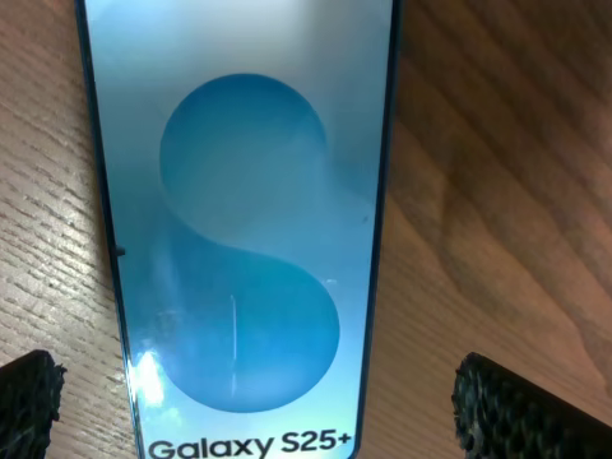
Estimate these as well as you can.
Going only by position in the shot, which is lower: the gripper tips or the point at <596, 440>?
the point at <596, 440>
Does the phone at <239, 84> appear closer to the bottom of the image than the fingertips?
no
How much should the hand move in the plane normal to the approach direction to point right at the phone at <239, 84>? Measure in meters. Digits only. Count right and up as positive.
(-0.004, 0.059)
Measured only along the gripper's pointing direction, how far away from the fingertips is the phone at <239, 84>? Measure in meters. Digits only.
0.036
